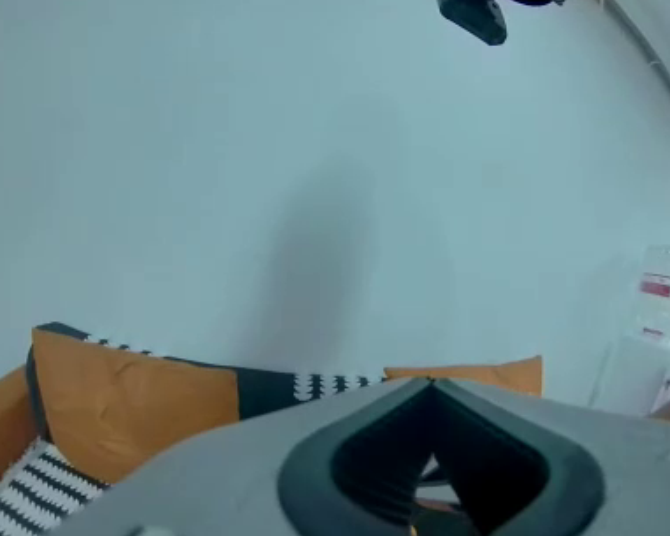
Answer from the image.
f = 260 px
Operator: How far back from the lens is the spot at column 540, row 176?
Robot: 69.1 cm
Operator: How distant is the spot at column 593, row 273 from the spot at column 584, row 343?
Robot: 34.5 cm
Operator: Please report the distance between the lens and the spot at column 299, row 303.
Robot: 69.8 cm
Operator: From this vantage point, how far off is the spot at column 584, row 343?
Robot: 84.0 cm
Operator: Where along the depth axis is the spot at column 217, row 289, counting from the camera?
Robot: 67.4 cm
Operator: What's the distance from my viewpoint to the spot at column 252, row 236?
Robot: 66.1 cm
